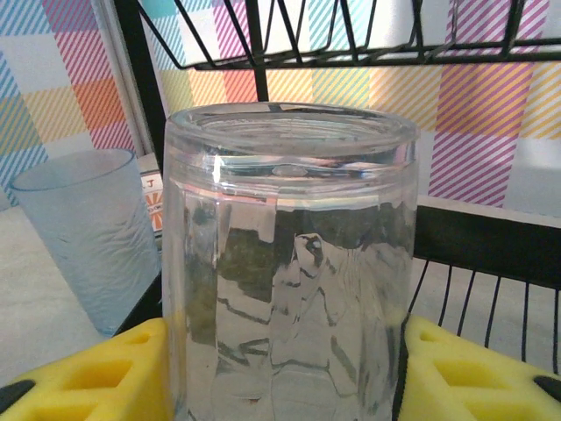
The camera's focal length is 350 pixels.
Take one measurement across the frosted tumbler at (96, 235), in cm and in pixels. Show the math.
Physical span ≈ 7.4 cm
Endpoints: (54, 261), (146, 206)
Span in the image = √((146 − 54)² + (261 − 206)²) = 107 px
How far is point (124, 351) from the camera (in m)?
0.074
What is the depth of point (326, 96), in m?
0.493
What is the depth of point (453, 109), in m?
0.405
